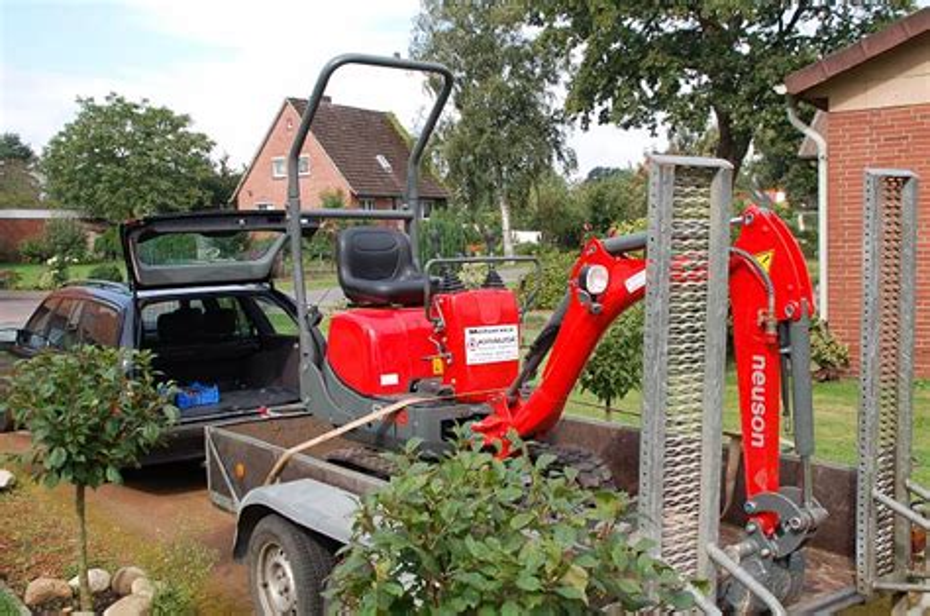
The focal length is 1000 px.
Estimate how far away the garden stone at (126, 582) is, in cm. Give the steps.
Edge pixels: (137, 567), (114, 592)
True size ≈ 18.2 cm
Size in pixels = sqrt((137 - 114)^2 + (592 - 567)^2) = 34 px
Depth = focal length * true size / size in pixels = 1000 * 18.2 / 34 = 535.3 cm
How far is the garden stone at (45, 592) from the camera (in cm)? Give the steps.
Edge pixels: (23, 599), (72, 587)
True size ≈ 25.6 cm
Size in pixels = sqrt((72 - 23)^2 + (599 - 587)^2) = 50 px
Depth = focal length * true size / size in pixels = 1000 * 25.6 / 50 = 512.0 cm
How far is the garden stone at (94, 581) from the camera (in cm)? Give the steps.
Edge pixels: (68, 581), (111, 580)
True size ≈ 23.0 cm
Size in pixels = sqrt((111 - 68)^2 + (581 - 580)^2) = 43 px
Depth = focal length * true size / size in pixels = 1000 * 23.0 / 43 = 534.9 cm
